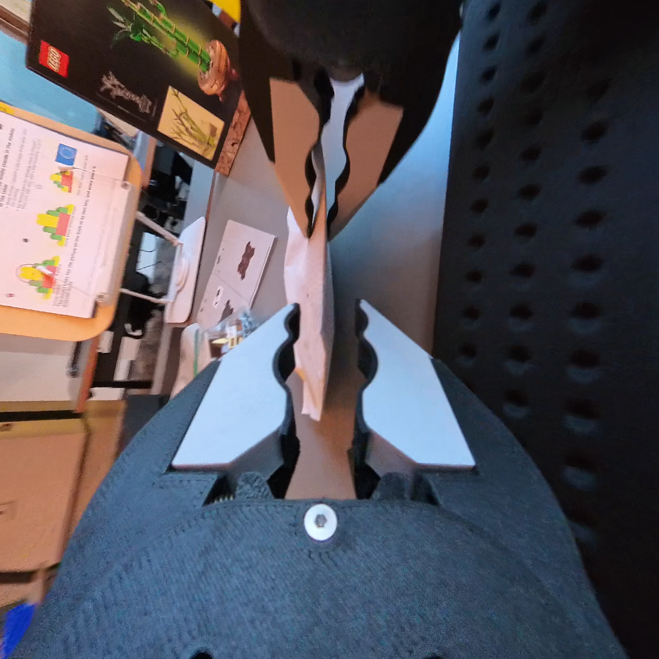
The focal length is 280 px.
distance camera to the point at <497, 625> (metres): 0.039
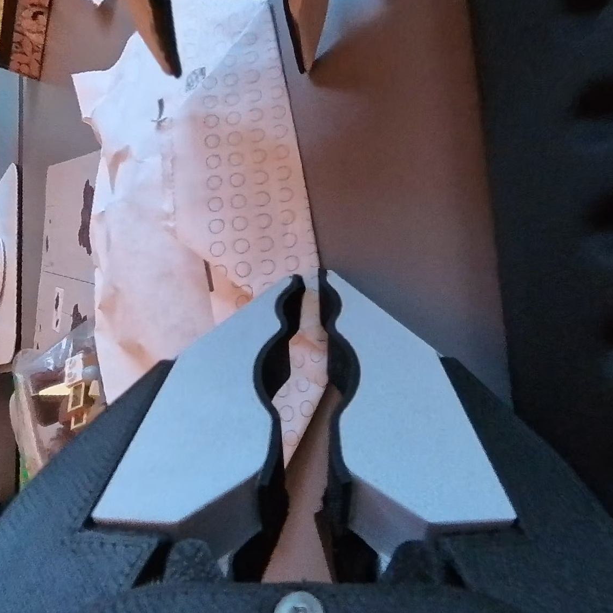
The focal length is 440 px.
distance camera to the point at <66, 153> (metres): 0.373
